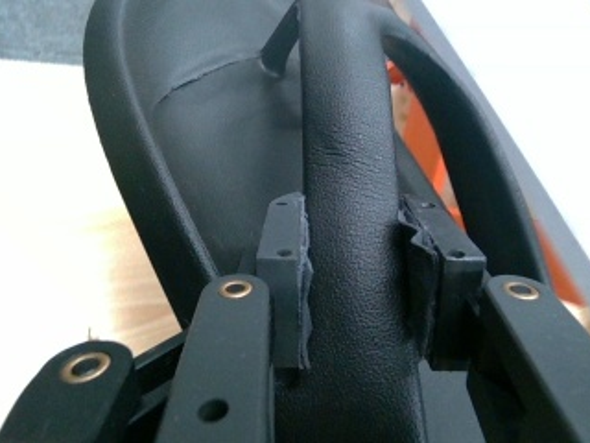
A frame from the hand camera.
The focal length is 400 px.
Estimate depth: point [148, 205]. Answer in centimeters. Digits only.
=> 9.9
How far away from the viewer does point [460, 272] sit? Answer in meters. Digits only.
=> 0.075
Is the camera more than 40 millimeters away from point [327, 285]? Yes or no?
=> Yes.
